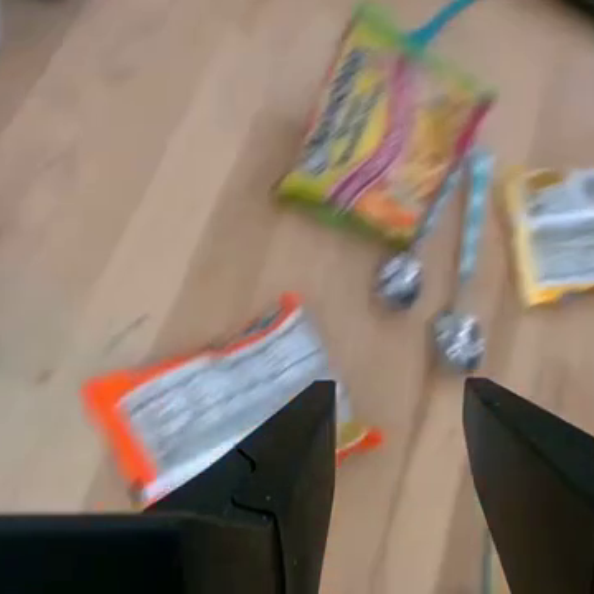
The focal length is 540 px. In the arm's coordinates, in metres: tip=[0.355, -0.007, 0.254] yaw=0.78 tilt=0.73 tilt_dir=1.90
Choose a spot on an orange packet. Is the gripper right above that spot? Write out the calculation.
Orange packet: pixel (210, 401)
Spot straight below the gripper: (218, 445)
Gap right in the image: about -0.011 m
Gap up in the image: about 0.023 m
Image right, in the arm's axes = (cos(yaw), sin(yaw)) = (cos(0.78), sin(0.78)) = (0.711, 0.703)
Image up, in the arm's axes = (-sin(yaw), cos(yaw)) = (-0.703, 0.711)
Move = gap right * image right + gap up * image up = -0.011 * (0.711, 0.703) + 0.023 * (-0.703, 0.711) = (-0.024, 0.009) m
Target = tip + move = (0.355, -0.007) + (-0.024, 0.009) = (0.331, 0.002) m
Distance to move = sqrt((-0.024)^2 + 0.009^2) = 0.026 m
Lined up (within 0.02 m)? 0.026 >= 0.02, so no
